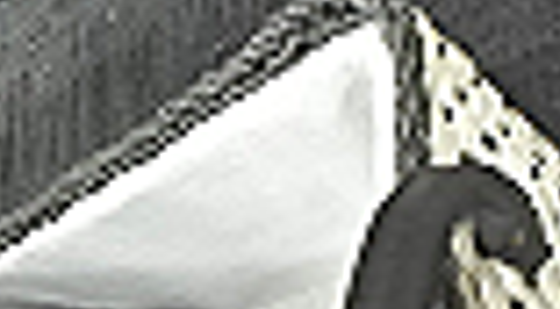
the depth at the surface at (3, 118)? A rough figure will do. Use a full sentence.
The range from the camera to the surface at (3, 118) is 76 cm.

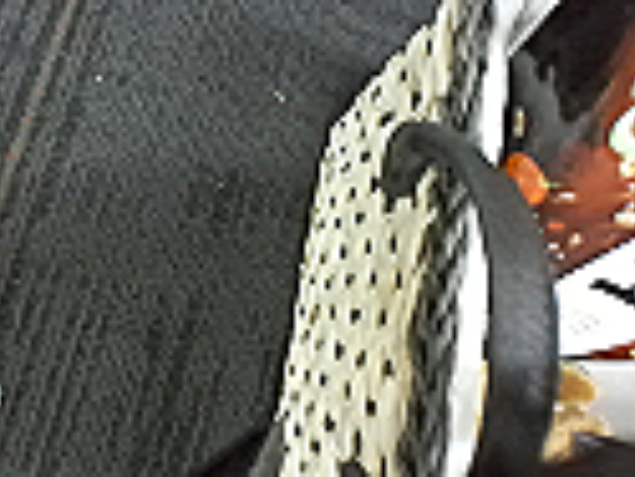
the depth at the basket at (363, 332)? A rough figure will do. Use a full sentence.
The range from the camera to the basket at (363, 332) is 19 cm.

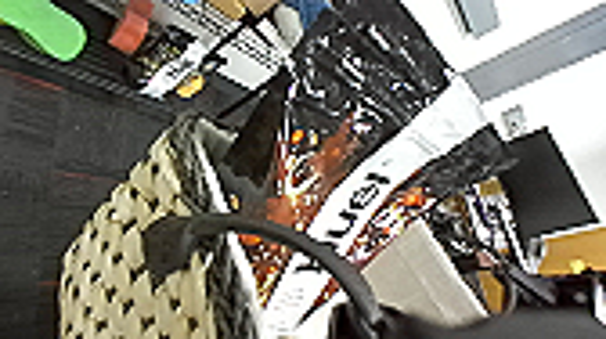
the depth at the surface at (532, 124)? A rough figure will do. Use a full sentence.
The range from the camera to the surface at (532, 124) is 276 cm.

